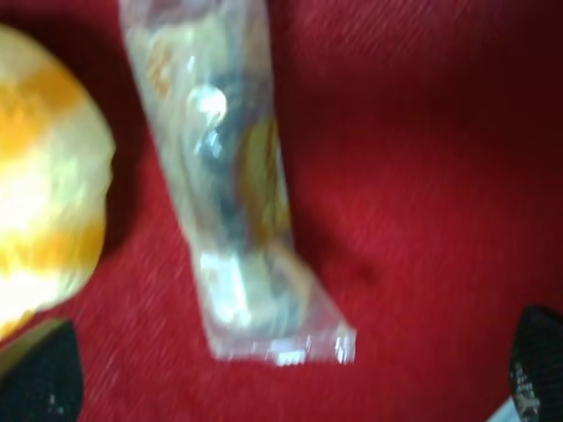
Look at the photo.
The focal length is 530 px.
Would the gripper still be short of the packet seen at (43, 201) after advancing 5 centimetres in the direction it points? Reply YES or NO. NO.
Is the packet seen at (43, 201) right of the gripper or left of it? To line up with the packet seen at (43, 201), the gripper must shift left.
